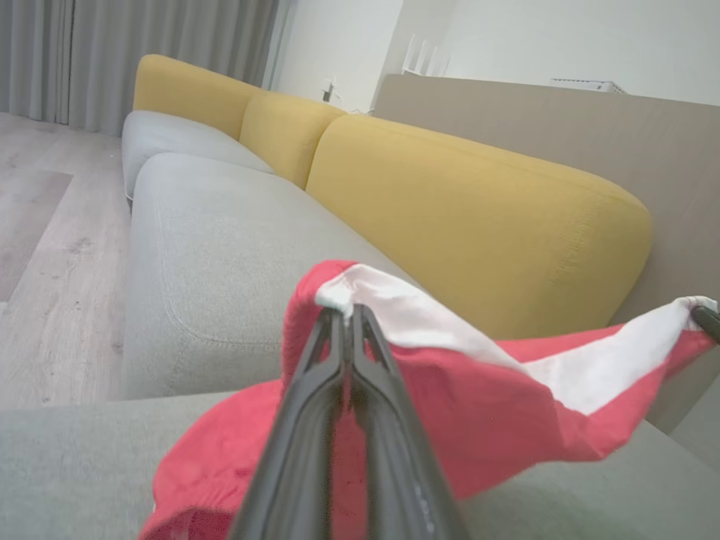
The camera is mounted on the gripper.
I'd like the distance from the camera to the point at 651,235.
75.4 cm.

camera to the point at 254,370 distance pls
The point at 254,370 sits about 45.2 cm away.

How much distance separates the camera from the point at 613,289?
74.8 cm, roughly.

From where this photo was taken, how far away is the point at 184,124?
The camera is 193.4 cm from the point at 184,124.

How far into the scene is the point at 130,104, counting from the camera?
Roughly 286.4 cm.

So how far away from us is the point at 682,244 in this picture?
The depth is 77.1 cm.

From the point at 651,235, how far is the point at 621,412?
Roughly 75.1 cm in a straight line.

